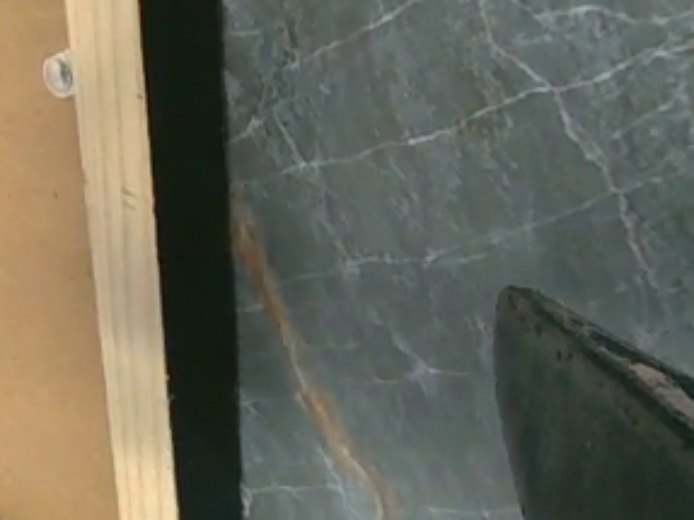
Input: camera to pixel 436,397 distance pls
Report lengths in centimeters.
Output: 18.1 cm
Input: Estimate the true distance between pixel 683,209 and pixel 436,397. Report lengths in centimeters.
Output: 5.4 cm
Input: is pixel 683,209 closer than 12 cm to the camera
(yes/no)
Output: No
